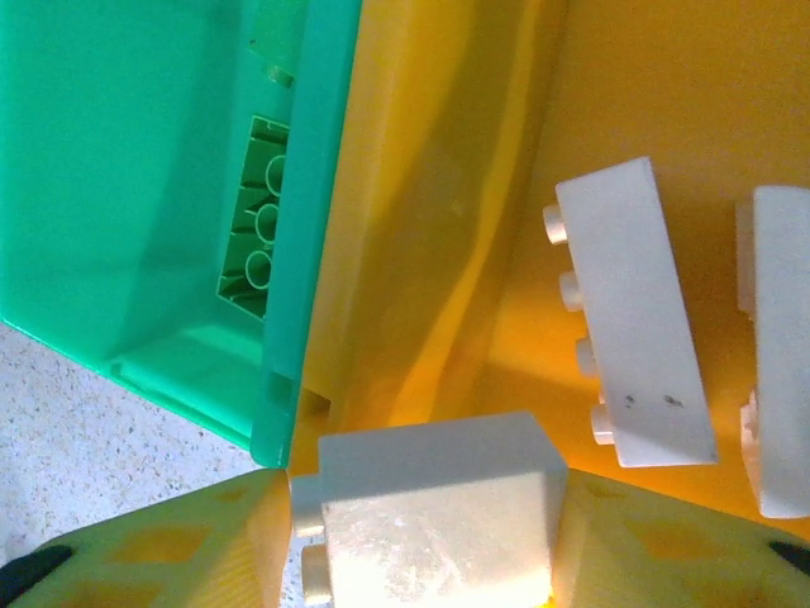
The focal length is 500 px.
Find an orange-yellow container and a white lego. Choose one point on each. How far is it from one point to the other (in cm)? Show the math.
Orange-yellow container: at (430, 215), depth ≈ 9.6 cm
White lego: at (430, 500), depth ≈ 8.1 cm
Offset across the image ≈ 4.9 cm
Depth offset = 9.6 − 8.1 = 1.5 cm
Total distance = √(offset across the image² + depth offset²) = √(4.9² + 1.5²) = 5.1 cm
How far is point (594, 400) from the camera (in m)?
0.138
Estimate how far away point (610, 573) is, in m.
0.063
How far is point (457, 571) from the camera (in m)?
0.087
